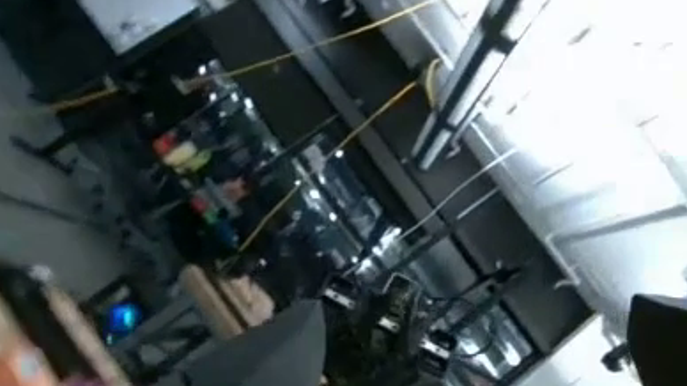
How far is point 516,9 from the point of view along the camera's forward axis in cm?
289.0

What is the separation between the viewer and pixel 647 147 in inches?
123.67

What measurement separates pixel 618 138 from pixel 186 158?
3.050 metres

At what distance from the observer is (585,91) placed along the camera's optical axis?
335.9 centimetres

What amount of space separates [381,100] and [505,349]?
2399 millimetres

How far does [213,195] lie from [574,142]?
105.05 inches

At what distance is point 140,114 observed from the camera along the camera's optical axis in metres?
4.540

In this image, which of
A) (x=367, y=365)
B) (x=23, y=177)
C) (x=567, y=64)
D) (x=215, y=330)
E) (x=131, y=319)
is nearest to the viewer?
(x=367, y=365)

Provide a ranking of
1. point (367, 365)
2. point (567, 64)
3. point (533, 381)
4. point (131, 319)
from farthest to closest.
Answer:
1. point (533, 381)
2. point (567, 64)
3. point (131, 319)
4. point (367, 365)

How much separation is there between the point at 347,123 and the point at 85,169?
2.150 m

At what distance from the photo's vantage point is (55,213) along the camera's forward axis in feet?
13.065

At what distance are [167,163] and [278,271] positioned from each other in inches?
45.13

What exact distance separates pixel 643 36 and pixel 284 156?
9.383 ft

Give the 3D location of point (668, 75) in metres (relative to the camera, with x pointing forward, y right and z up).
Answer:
(2.720, 1.631, 0.598)

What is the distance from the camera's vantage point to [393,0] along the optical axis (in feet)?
15.940

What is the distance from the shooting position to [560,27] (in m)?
3.184

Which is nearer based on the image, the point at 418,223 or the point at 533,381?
the point at 533,381

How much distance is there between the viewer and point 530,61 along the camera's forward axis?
3.638 metres

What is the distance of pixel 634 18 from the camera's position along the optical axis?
2661mm

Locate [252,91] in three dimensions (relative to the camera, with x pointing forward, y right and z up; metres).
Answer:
(4.848, -0.719, 0.818)

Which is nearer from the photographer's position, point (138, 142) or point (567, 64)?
point (567, 64)

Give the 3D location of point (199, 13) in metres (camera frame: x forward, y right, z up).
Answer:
(4.940, -1.149, 1.453)

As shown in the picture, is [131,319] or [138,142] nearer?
[131,319]
